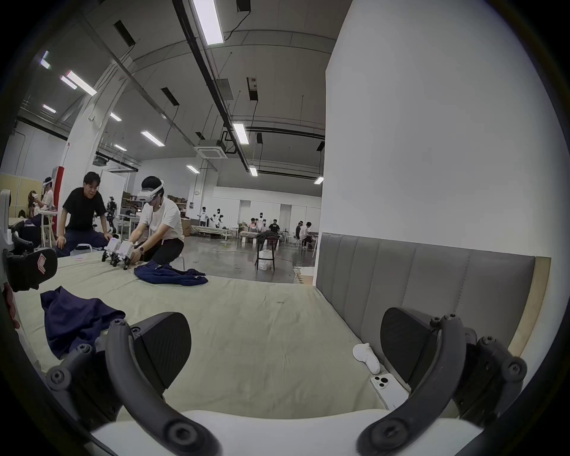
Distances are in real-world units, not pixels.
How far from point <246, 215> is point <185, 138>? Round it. 4.6 metres
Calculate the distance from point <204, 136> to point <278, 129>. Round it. 4.7 metres
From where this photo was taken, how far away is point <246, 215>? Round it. 7.9 metres
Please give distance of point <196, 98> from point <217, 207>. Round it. 5.0 metres
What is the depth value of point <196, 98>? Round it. 4.4 metres
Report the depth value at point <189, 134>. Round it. 6.6 metres
